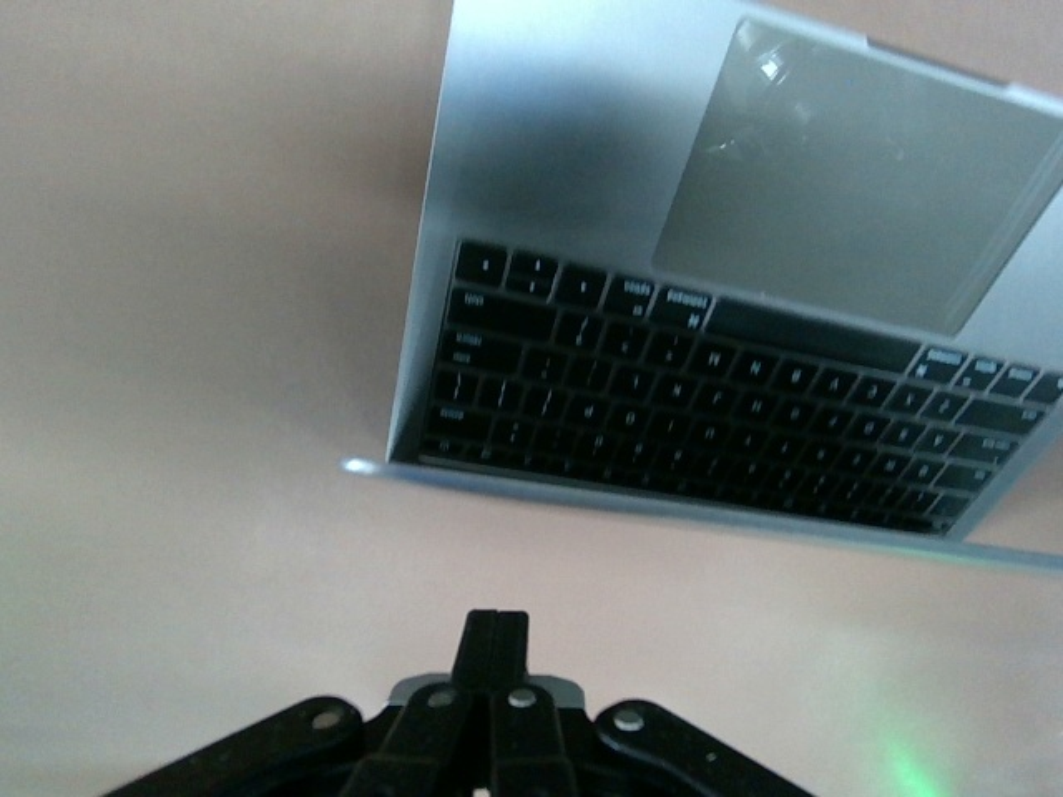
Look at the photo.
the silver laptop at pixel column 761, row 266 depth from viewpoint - 24.2 cm
